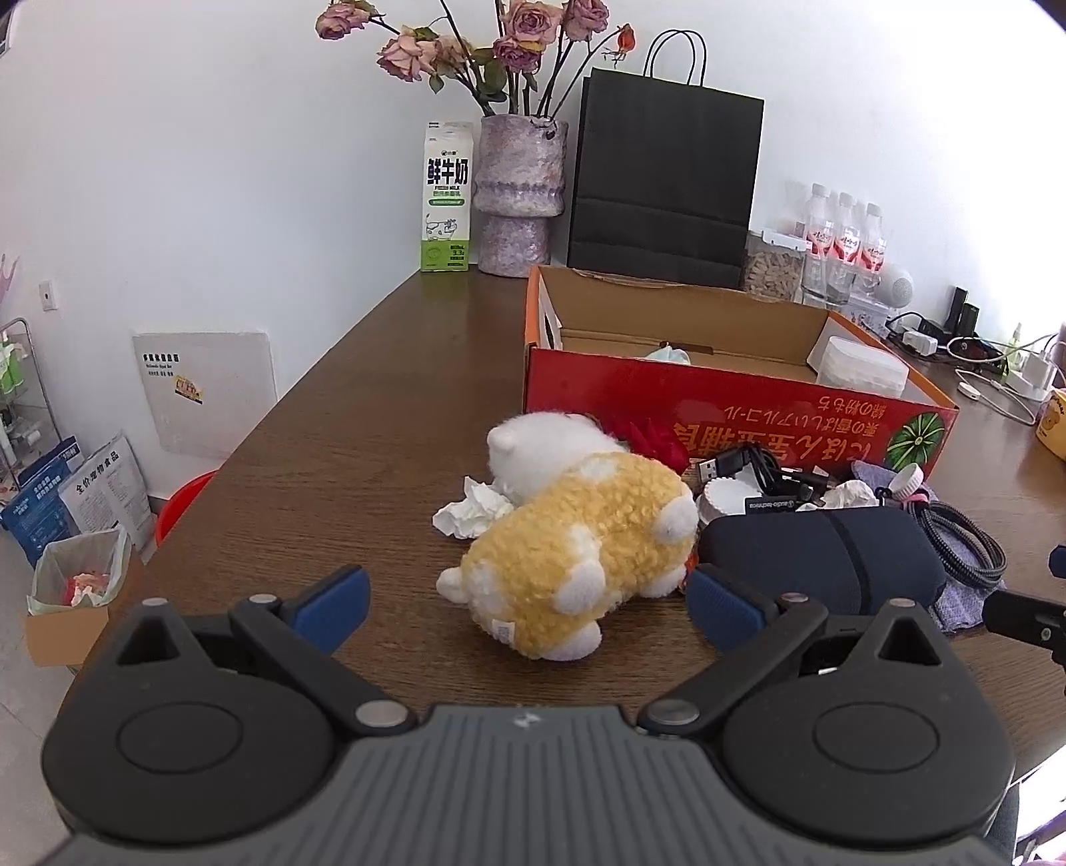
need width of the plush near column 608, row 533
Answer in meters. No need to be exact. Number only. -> 0.05
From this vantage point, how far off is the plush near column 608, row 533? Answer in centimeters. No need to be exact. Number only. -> 18
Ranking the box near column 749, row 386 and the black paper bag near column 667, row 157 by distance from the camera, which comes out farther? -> black paper bag
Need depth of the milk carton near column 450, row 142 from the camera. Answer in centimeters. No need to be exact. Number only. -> 60
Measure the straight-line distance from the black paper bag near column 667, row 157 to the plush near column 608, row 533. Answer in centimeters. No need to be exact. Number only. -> 61
